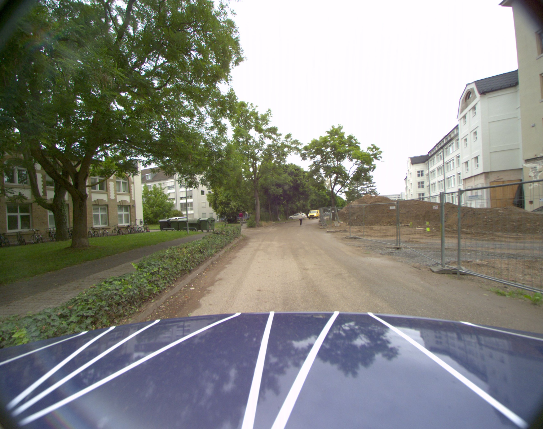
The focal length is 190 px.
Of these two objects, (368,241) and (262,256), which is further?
(368,241)

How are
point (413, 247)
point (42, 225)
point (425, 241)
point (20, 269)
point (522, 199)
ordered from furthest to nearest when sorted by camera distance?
point (522, 199)
point (42, 225)
point (425, 241)
point (413, 247)
point (20, 269)

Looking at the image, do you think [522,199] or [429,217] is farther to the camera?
[522,199]

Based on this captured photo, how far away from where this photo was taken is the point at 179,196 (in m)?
51.5

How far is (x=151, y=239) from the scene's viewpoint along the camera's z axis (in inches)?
508

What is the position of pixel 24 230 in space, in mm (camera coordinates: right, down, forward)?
(-19803, 1099, 15207)

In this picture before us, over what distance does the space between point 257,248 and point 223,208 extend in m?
28.1

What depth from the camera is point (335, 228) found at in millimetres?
18850

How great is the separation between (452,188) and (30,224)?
71.2m

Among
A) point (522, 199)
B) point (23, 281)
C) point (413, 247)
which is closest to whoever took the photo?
point (23, 281)

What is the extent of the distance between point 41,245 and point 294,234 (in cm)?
1753

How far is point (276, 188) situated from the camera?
22.3 meters

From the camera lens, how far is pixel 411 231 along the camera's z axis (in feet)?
44.5

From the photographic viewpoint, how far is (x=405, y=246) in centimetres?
912

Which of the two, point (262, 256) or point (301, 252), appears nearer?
point (262, 256)

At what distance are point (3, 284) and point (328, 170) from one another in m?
22.2

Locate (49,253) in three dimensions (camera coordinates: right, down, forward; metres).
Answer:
(-9.58, 1.61, 8.19)

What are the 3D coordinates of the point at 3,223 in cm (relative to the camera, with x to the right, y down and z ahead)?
(-1998, 50, 1415)

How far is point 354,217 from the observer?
23176 mm

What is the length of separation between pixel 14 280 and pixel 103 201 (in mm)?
18143

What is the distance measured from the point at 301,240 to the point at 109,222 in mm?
20559

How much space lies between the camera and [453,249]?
7904mm

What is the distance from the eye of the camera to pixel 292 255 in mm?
7844
